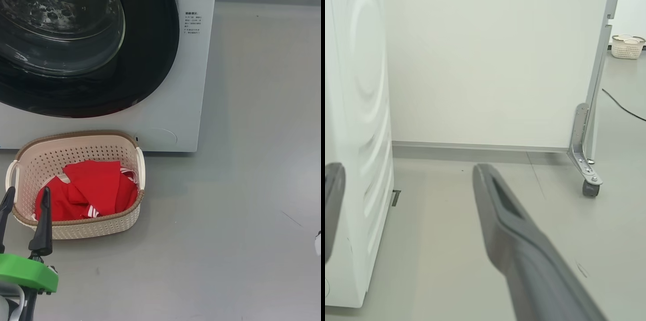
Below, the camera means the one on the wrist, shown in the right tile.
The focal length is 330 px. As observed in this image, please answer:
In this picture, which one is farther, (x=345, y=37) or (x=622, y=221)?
(x=622, y=221)

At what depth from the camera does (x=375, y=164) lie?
2.086 feet

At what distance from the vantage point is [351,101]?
448 mm

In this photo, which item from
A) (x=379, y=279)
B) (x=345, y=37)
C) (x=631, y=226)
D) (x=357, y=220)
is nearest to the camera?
(x=345, y=37)

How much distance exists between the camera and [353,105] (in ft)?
1.518

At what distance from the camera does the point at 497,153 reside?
1180 mm

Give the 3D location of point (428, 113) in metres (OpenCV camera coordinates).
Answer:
(-0.178, -0.147, 1.016)

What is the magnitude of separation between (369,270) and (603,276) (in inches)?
18.51

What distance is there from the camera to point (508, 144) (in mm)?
1082

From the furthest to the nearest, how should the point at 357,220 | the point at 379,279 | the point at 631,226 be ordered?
the point at 631,226 > the point at 379,279 > the point at 357,220

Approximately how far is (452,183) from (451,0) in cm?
51.6

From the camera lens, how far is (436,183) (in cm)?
101.7

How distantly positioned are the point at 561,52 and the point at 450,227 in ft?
1.806

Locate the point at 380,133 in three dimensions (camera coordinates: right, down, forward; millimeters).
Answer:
(-222, -58, 671)

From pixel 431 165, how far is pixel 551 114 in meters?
0.401

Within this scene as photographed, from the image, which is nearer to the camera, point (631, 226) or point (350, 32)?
point (350, 32)

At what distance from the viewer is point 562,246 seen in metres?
0.795

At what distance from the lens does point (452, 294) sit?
64.1 centimetres

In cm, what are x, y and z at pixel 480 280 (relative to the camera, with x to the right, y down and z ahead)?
(-1.2, 24.7, 68.3)

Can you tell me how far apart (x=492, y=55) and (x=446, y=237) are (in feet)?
1.687

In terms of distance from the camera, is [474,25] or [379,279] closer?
[379,279]

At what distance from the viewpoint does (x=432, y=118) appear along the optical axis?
3.361ft

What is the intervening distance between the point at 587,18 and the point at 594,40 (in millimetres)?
59
